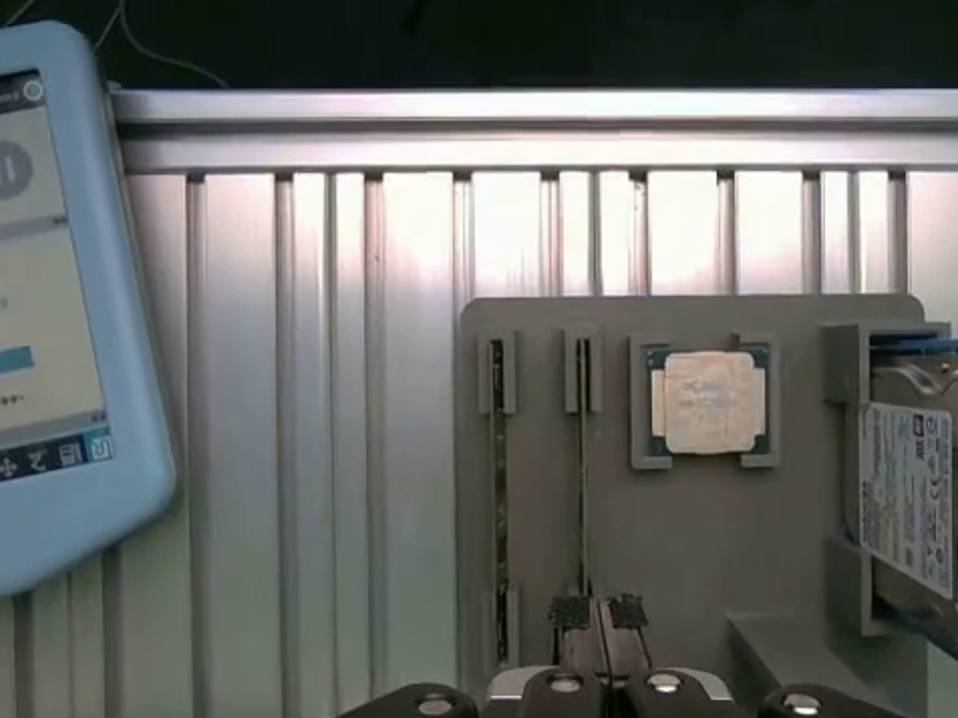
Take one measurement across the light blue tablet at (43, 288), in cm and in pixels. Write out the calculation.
Real size ~ 22.6 cm
Edge pixels: (43, 25), (43, 578)
Size in pixels = 578 - 25 = 553 px
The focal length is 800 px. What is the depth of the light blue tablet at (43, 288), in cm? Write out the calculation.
Distance = focal length * real size / size in pixels = 800 * 22.6 / 553 = 32.7 cm
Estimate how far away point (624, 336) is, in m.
0.352
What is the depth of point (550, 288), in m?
0.361
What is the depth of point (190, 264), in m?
0.357
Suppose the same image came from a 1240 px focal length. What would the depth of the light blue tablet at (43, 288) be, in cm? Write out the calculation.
Distance = focal length * real size / size in pixels = 1240 * 22.6 / 553 = 50.7 cm
